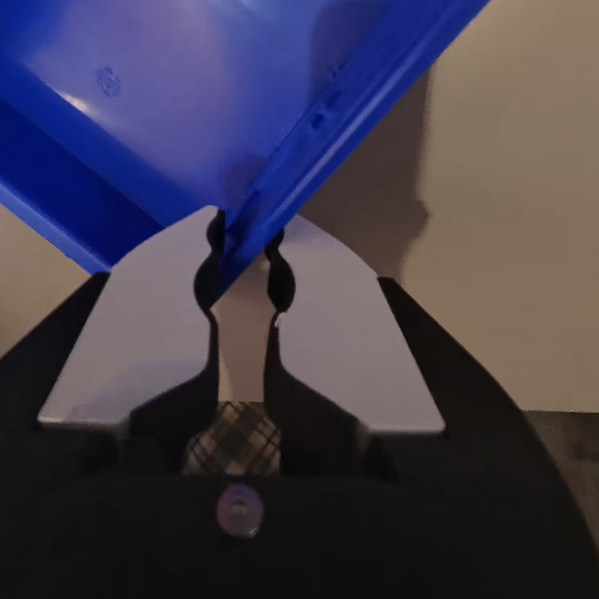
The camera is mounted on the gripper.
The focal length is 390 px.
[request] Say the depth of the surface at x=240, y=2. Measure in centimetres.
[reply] 14.7
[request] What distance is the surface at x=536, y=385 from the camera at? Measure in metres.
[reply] 0.242
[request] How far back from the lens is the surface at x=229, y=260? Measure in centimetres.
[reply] 12.3
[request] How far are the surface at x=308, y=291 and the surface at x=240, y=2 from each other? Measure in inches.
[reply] 5.5
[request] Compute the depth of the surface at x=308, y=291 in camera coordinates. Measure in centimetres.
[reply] 9.2
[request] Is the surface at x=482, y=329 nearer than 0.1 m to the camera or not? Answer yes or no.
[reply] No
